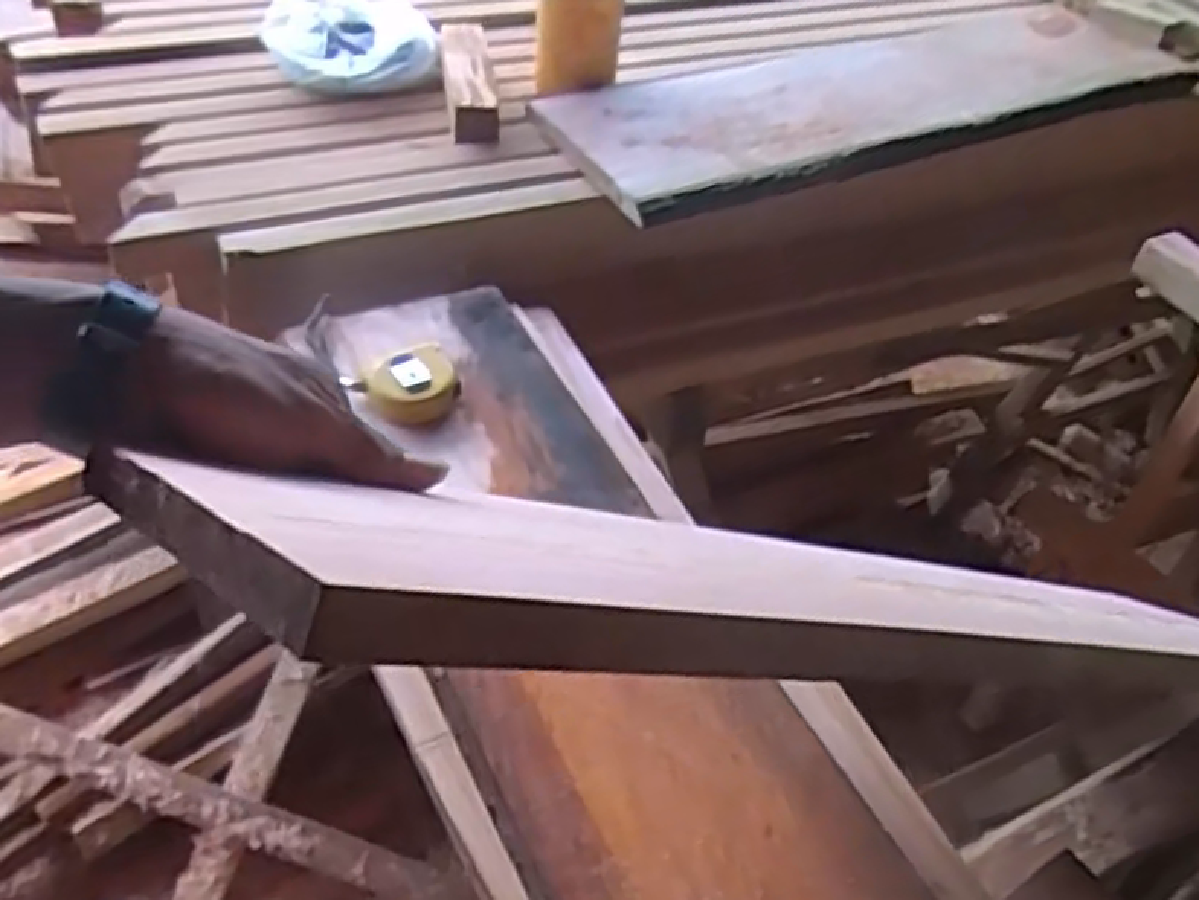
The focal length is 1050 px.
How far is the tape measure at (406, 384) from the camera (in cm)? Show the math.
Edges: (348, 390), (443, 349)
Real size: about 8.1 cm
Size in pixels = sqrt((443 - 348)^2 + (390 - 349)^2) = 103 px
Distance from the camera = focal length * real size / size in pixels = 1050 * 8.1 / 103 = 82.6 cm
